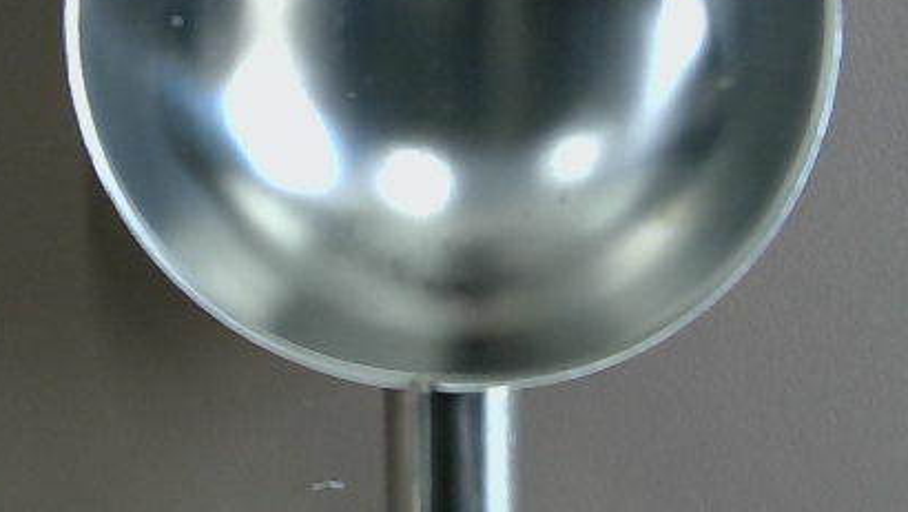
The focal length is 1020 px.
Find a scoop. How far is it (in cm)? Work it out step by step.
Pixel: (455, 18)
Opposite edges: (100, 179), (805, 179)
Size in pixels = 805 - 100 = 705 px
True size ≈ 8.8 cm
Depth = focal length · true size / size in pixels = 1020 · 8.8 / 705 = 12.7 cm
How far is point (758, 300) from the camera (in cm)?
17.8
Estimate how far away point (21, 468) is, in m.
0.18
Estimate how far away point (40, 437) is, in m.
0.18
